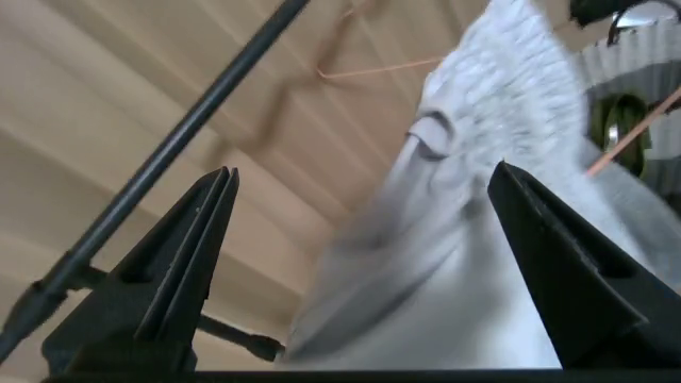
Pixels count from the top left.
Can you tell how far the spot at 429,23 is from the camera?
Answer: 82.3 cm
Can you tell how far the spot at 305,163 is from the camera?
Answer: 71.8 cm
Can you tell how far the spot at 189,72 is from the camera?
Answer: 56.0 cm
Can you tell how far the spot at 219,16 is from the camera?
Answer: 55.7 cm
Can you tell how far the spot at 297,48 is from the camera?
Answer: 64.3 cm
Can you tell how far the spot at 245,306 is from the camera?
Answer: 72.7 cm
